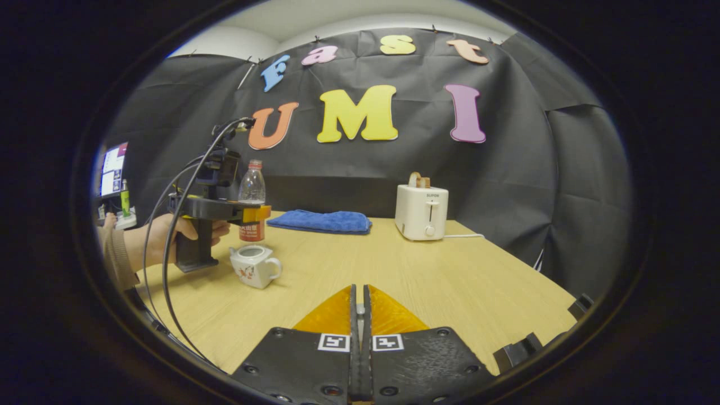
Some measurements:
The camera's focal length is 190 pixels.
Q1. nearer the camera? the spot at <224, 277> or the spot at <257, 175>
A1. The spot at <224, 277>.

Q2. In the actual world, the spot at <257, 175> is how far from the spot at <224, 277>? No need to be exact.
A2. 25 centimetres.

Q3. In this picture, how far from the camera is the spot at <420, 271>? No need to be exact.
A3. 32 centimetres.

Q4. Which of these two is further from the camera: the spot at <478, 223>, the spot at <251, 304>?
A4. The spot at <478, 223>.

